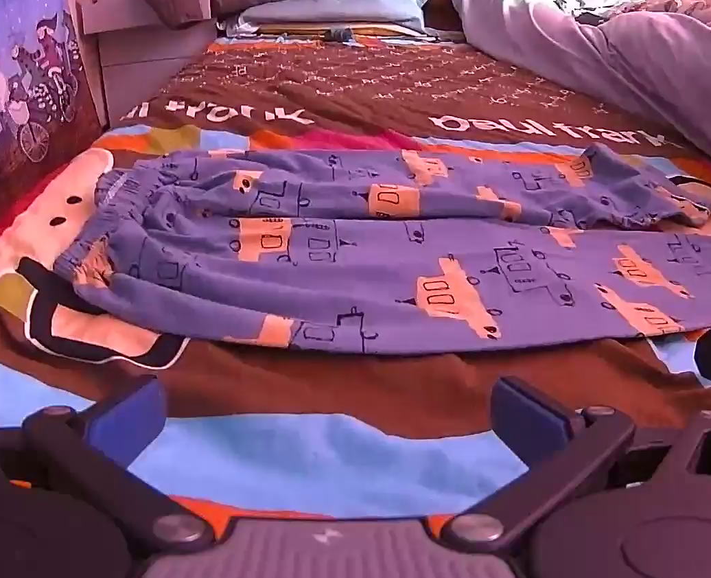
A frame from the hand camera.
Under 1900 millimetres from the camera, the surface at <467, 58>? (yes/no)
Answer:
Yes
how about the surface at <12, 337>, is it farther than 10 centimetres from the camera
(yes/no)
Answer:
Yes
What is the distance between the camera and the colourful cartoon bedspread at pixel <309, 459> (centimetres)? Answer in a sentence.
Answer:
The range from the camera to the colourful cartoon bedspread at pixel <309, 459> is 20.2 centimetres.
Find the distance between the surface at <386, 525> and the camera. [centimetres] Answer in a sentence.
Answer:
Relative to the camera, the surface at <386, 525> sits at a depth of 6.4 centimetres.
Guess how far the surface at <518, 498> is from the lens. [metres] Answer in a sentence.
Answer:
The range from the camera to the surface at <518, 498> is 0.068 metres.
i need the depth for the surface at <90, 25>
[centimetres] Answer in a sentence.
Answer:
The camera sees the surface at <90, 25> at a depth of 127.0 centimetres.
